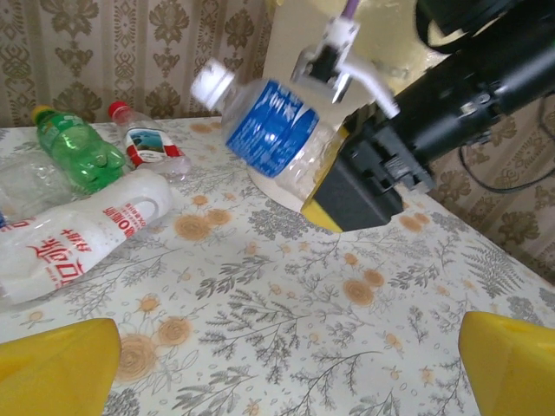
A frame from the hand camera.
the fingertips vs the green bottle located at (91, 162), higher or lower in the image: lower
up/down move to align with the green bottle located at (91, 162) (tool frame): down by 0.05 meters
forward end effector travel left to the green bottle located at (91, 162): 0.30 meters
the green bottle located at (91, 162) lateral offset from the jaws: left by 0.22 meters
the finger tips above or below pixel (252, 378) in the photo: above
